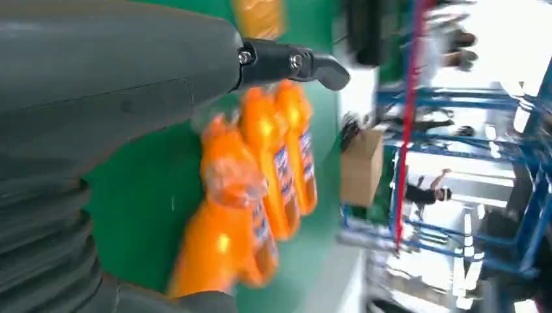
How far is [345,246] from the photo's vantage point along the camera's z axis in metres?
1.947

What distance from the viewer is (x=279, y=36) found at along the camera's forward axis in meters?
0.543

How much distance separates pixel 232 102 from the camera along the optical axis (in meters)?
0.438

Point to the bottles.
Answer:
(254,196)

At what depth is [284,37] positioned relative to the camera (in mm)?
559

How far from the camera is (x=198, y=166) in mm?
393

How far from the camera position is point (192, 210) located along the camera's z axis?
1.298 ft

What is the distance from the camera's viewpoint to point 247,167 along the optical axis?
14.59 inches
